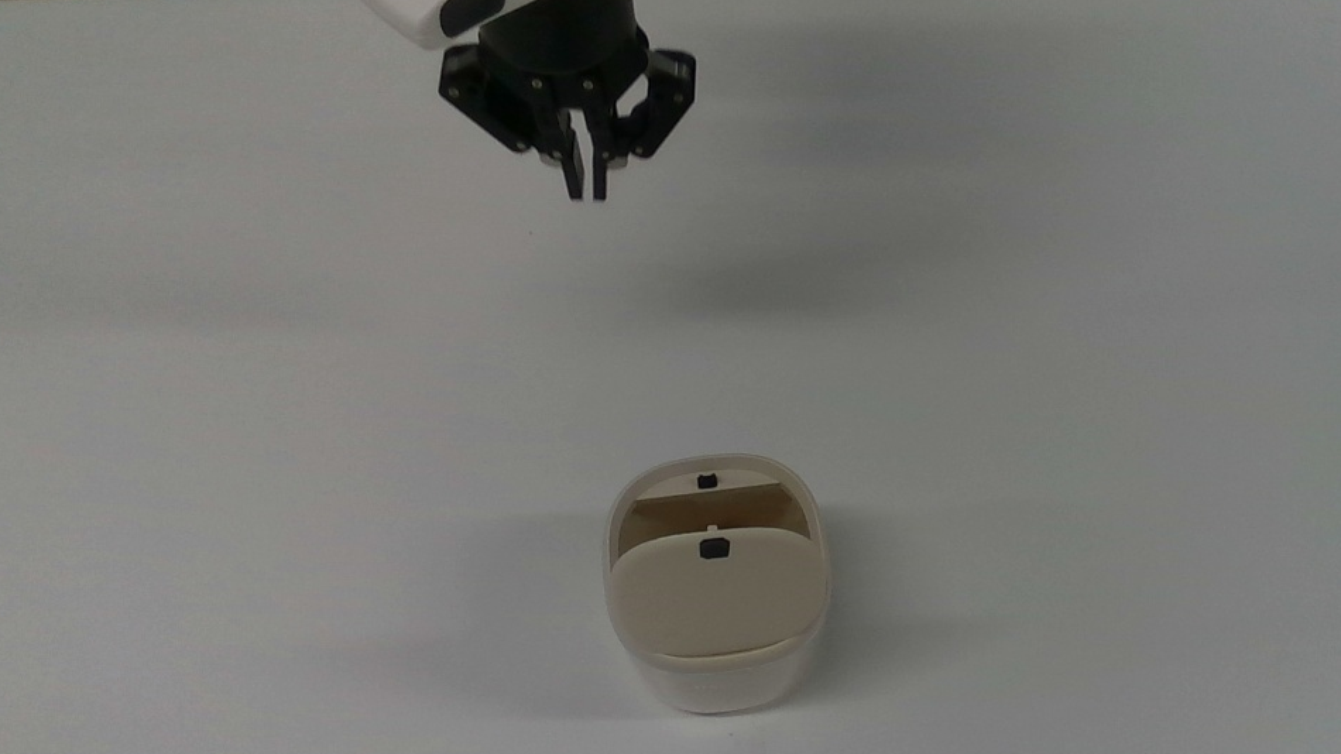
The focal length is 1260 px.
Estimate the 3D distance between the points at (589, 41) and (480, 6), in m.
0.068
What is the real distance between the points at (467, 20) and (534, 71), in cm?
6.9
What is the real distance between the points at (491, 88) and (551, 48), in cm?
8.3
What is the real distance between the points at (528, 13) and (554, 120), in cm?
9.4
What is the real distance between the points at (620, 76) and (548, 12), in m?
0.075
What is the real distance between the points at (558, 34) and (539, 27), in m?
0.009
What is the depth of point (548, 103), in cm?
64.0
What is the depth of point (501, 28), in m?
0.574
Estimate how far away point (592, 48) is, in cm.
58.7
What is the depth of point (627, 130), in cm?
67.8
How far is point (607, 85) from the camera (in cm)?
63.7
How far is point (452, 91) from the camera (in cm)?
63.7
